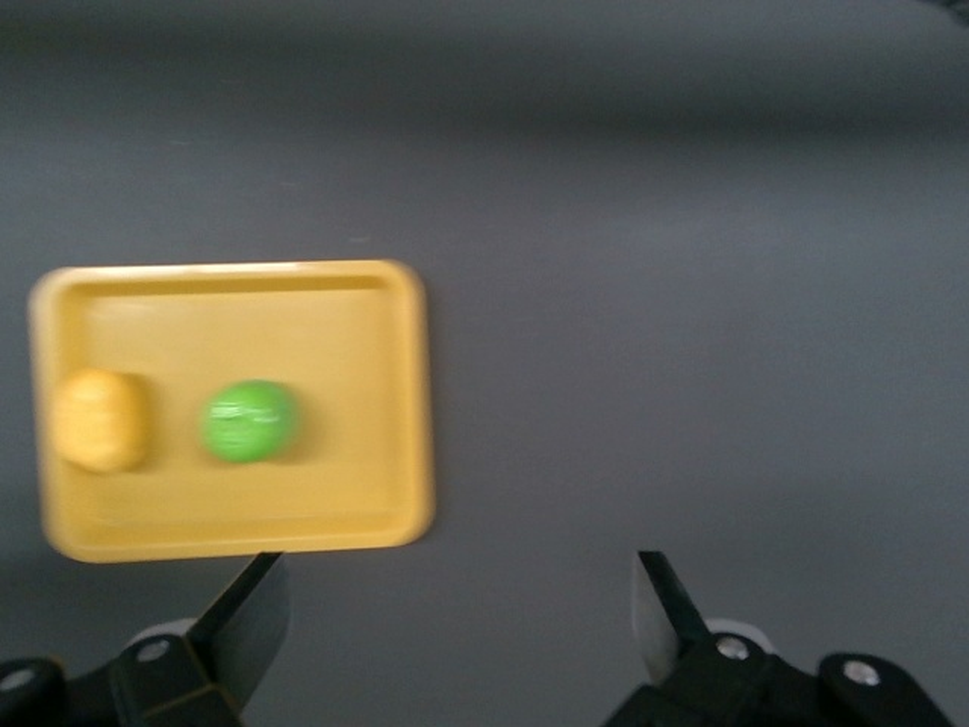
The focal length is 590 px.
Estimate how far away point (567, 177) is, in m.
0.566
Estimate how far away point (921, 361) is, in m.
0.609
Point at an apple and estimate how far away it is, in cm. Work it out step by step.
Pixel: (252, 421)
Edge pixels: (203, 421), (297, 421)
Size in pixels = 297 - 203 = 94 px
Actual size ~ 8.0 cm
Distance from the camera = focal length * actual size / size in pixels = 590 * 8.0 / 94 = 50.2 cm
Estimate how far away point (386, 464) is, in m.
0.564
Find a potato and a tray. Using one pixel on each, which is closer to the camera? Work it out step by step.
Potato: pixel (102, 420), depth ~ 50.0 cm
Tray: pixel (364, 349), depth ~ 55.9 cm
Compare the depths: 50.0 < 55.9
Closer: potato
